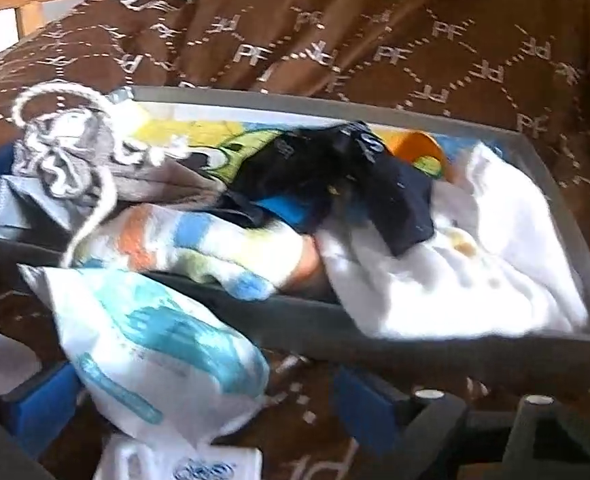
Prompt: How far is the printed pouch at (157, 353) from where the picture was taken in millimeters?
Response: 148 millimeters.

Prompt: How far is the spot at (91, 118) from where the picture was taken in millimeters?
Response: 208 millimeters.

Prompt: How far is the spot at (298, 3) from where the picture was taken in millimeters?
Response: 526 millimeters.

Prompt: How far is the spot at (53, 416) from where the picture was taken in millimeters?
Response: 107 millimeters.

Prompt: How far is the spot at (461, 377) from where the picture was taken in millimeters?
Response: 184 millimeters.

Prompt: How far is the spot at (55, 163) from where the picture was taken in millimeters?
Response: 205 millimeters.

Prompt: Tell me the distance from the camera to the spot at (11, 155). (Unit: millimeters)
Response: 296 millimeters.

